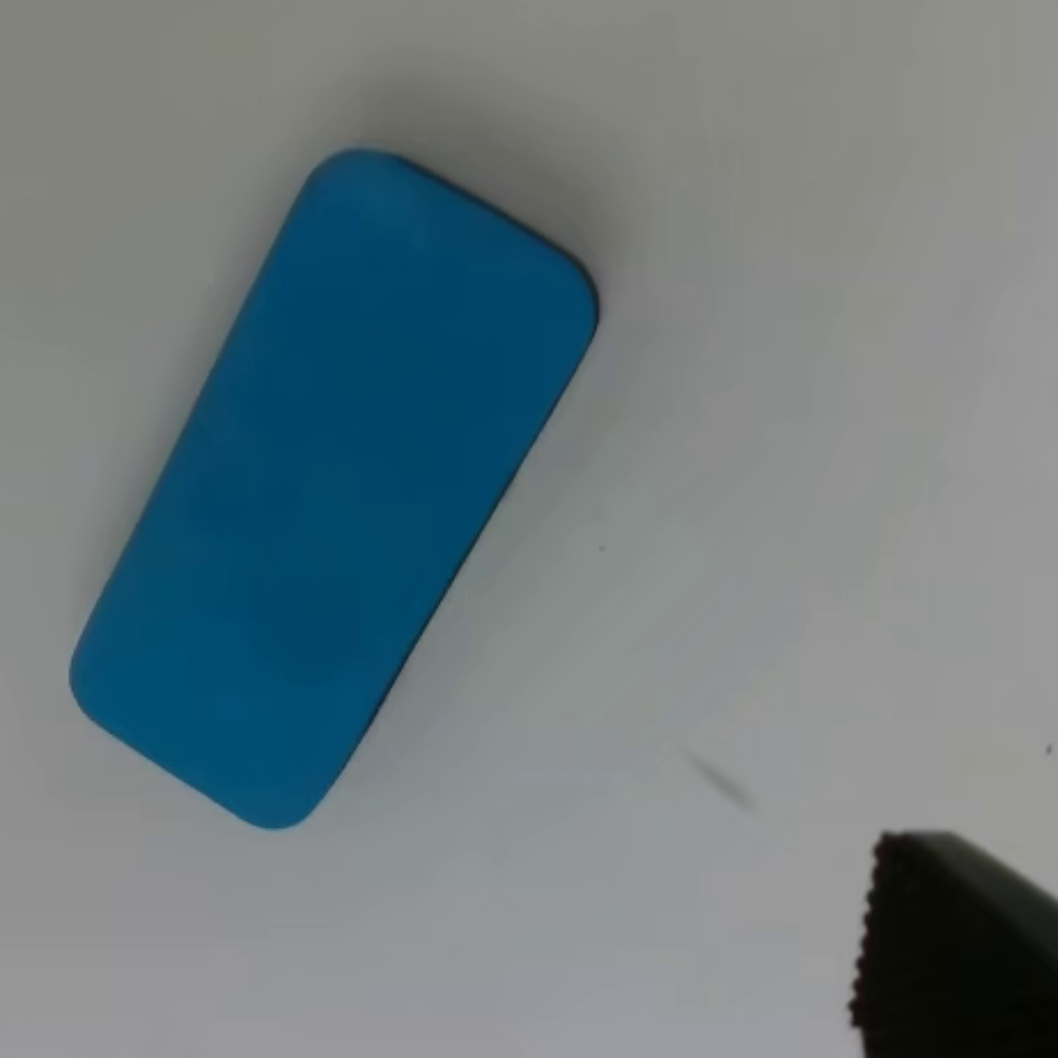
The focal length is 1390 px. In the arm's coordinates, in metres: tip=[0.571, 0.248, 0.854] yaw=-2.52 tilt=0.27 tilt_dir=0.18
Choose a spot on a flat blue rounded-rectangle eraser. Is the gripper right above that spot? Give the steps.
Flat blue rounded-rectangle eraser: pixel (333, 483)
Spot straight below the gripper: (559, 527)
Gap right in the picture ≈ -0.036 m
Gap up in the picture ≈ 0.010 m
Picture right, in the arm's axes = (cos(yaw), sin(yaw)) = (cos(-2.52), sin(-2.52)) = (-0.813, -0.582)
Picture up, in the arm's axes = (-sin(yaw), cos(yaw)) = (0.582, -0.813)
Move = gap right * picture right + gap up * picture up = -0.036 * (-0.813, -0.582) + 0.010 * (0.582, -0.813) = (0.035, 0.013) m
Target = tip + move = (0.571, 0.248) + (0.035, 0.013) = (0.606, 0.261) m
Distance to move = sqrt(0.035^2 + 0.013^2) = 0.037 m
Lined up (within 0.02 m)? 0.037 >= 0.02, so no
